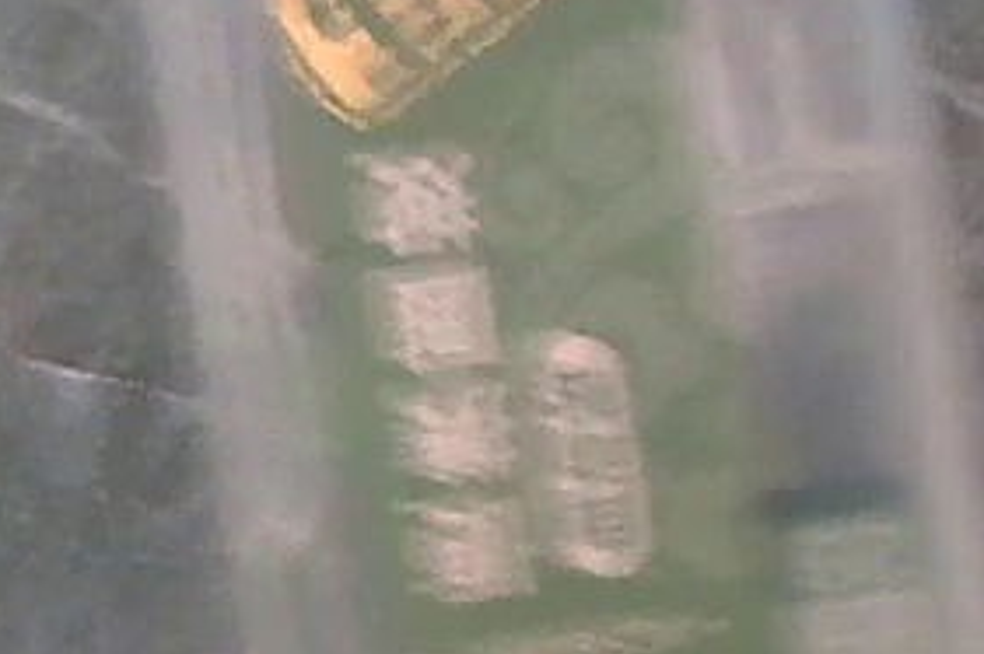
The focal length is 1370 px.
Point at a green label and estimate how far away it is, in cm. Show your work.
Location: (499, 215)
Endpoints: (332, 298), (710, 227)
Size in the image = √((710 - 332)² + (298 - 227)²) = 385 px
Real size ≈ 2.6 cm
Depth = focal length × real size / size in the image = 1370 × 2.6 / 385 = 9.3 cm
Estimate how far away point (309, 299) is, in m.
0.093
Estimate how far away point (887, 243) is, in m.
0.090
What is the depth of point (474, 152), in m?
0.091
